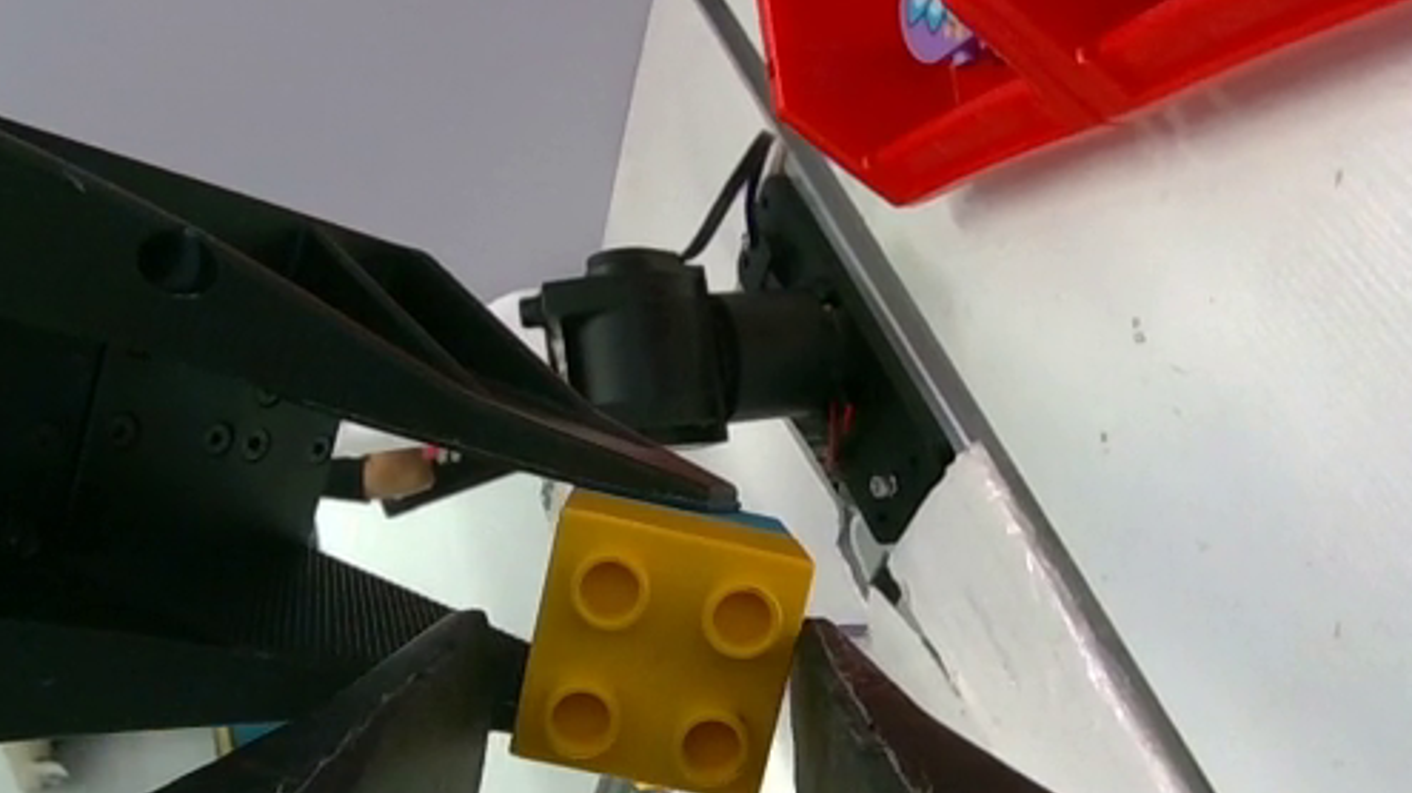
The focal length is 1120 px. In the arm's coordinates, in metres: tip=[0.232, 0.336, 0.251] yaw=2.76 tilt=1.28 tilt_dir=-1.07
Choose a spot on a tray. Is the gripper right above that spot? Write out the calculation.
Tray: pixel (999, 47)
Where the gripper would land: right of the picture
Gap right in the picture: about -0.156 m
Gap up in the picture: about 0.105 m
Picture right, in the arm's axes = (cos(yaw), sin(yaw)) = (cos(2.76), sin(2.76)) = (-0.928, 0.372)
Picture up, in the arm's axes = (-sin(yaw), cos(yaw)) = (-0.372, -0.928)
Move = gap right * picture right + gap up * picture up = -0.156 * (-0.928, 0.372) + 0.105 * (-0.372, -0.928) = (0.106, -0.155) m
New position = tip + move = (0.232, 0.336) + (0.106, -0.155) = (0.338, 0.181) m
Length of the move = sqrt(0.106^2 + (-0.155)^2) = 0.188 m
Lined up (within 0.02 m)? 0.188 >= 0.02, so no
